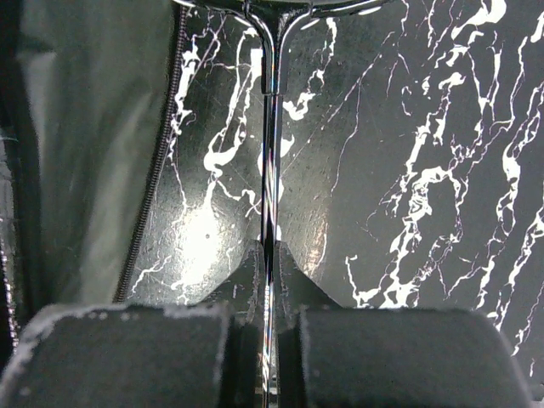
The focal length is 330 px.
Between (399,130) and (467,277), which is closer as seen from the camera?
(399,130)

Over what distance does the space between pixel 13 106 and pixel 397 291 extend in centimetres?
33.7

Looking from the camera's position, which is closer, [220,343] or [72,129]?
[220,343]

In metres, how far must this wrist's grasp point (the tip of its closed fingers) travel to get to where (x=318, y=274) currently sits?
0.155

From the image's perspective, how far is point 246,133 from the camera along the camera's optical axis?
0.810 ft

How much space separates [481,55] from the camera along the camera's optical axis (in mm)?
265

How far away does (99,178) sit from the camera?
9.28 inches

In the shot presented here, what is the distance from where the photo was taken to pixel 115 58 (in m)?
0.216

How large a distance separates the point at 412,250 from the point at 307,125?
0.154 m

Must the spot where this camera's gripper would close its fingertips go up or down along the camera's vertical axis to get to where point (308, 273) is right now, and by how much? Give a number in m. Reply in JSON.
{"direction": "down", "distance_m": 0.038}

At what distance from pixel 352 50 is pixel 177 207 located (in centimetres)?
17.5

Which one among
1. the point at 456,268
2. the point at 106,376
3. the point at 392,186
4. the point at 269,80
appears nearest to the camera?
the point at 106,376

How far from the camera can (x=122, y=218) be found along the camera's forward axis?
9.72 inches

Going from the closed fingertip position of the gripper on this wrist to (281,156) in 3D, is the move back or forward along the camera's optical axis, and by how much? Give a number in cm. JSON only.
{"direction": "forward", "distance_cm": 10.7}

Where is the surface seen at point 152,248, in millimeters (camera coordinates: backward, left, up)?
(-258, 95, -32)

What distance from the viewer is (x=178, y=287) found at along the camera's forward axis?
0.891ft

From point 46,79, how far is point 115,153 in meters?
0.060

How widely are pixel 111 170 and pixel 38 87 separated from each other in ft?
0.219

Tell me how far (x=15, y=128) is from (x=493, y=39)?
357 mm

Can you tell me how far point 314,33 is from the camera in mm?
236

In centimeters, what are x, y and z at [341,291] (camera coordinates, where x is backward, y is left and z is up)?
(-30.4, -6.0, -7.7)

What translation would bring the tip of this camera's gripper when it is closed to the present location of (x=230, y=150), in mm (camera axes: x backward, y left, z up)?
(-99, 31, 62)

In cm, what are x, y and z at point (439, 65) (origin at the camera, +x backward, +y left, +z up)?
(-26.0, -13.0, 11.3)

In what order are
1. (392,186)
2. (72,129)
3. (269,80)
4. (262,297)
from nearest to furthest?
1. (262,297)
2. (269,80)
3. (72,129)
4. (392,186)

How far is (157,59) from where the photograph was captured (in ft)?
0.725

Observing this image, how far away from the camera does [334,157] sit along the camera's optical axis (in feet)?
0.870

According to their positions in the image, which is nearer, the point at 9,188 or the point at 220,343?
the point at 220,343
